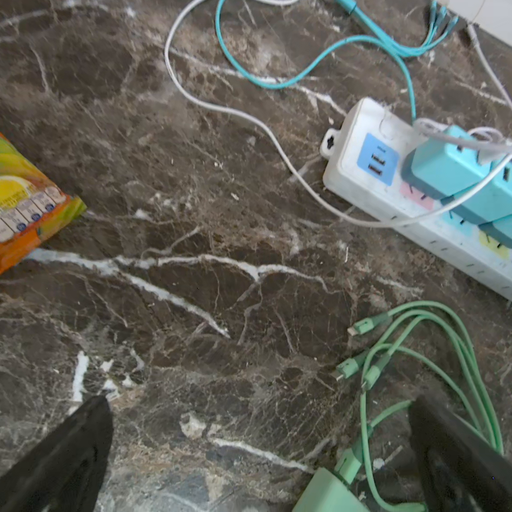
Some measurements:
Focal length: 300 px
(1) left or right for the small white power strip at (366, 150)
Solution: Right.
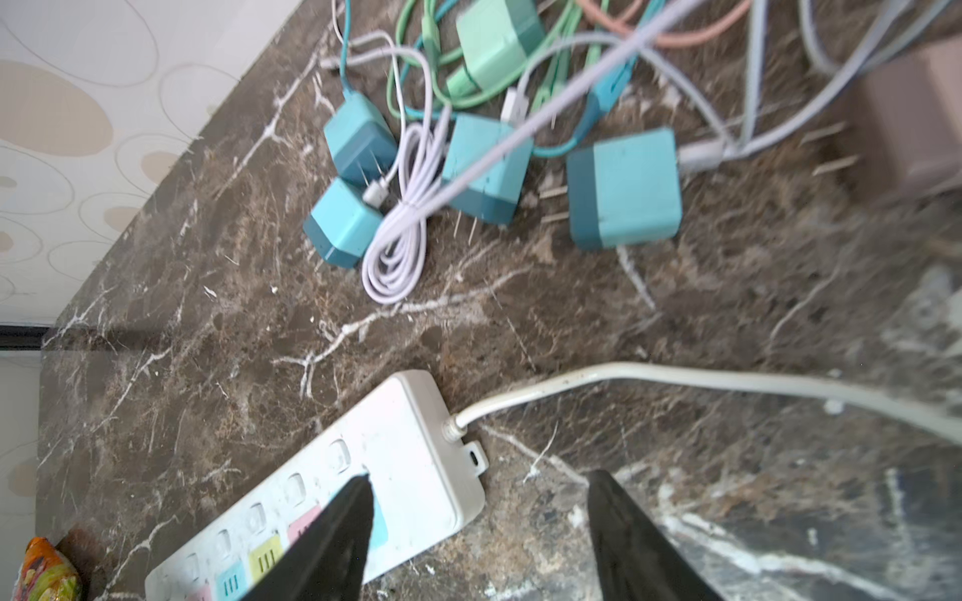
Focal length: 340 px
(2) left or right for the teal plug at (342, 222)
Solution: Left.
